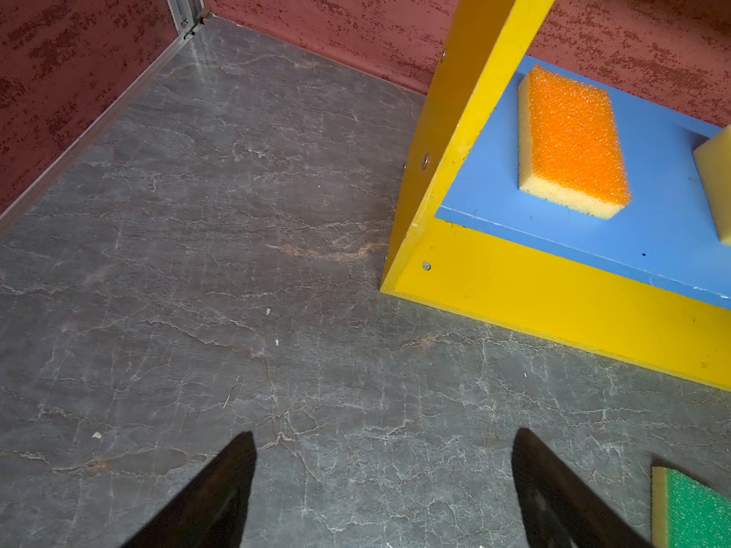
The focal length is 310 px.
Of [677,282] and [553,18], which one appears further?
[553,18]

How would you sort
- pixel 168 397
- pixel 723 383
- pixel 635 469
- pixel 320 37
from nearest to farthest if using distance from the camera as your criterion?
pixel 168 397, pixel 635 469, pixel 723 383, pixel 320 37

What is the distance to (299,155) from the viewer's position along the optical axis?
0.380m

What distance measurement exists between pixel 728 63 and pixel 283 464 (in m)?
0.637

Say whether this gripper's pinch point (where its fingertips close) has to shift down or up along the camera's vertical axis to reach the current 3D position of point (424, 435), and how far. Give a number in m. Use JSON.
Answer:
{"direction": "down", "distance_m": 0.084}

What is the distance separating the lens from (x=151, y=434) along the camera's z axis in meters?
0.247

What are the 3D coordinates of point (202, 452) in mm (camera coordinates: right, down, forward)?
(-124, 128, 247)

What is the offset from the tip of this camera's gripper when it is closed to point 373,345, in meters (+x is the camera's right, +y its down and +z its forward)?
(0.004, 0.014, 0.205)

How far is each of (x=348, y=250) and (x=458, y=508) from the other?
0.242m

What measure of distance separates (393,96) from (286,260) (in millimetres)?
293

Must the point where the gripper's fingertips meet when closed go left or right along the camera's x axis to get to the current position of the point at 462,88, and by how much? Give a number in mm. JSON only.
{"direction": "right", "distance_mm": 44}

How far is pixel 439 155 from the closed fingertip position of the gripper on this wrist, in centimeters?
14.2

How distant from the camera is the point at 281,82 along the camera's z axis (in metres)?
0.427

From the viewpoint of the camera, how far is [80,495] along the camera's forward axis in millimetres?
227

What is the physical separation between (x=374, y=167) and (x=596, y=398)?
34.8 centimetres

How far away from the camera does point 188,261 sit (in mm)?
306

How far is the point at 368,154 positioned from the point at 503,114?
19.1cm

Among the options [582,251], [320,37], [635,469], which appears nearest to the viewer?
[582,251]

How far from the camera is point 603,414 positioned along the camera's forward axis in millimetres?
304

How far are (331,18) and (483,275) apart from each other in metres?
0.405

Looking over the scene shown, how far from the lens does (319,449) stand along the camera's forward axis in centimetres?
25.8

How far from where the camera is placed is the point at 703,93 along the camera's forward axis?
1.233 ft

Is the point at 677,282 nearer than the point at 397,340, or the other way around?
the point at 677,282

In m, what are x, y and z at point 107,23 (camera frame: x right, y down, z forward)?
(-0.311, -0.284, 0.391)

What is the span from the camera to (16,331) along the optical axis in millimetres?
263

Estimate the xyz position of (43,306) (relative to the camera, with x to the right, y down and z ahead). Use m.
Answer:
(-0.266, 0.025, 0.273)

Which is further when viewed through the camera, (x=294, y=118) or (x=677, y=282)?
(x=294, y=118)
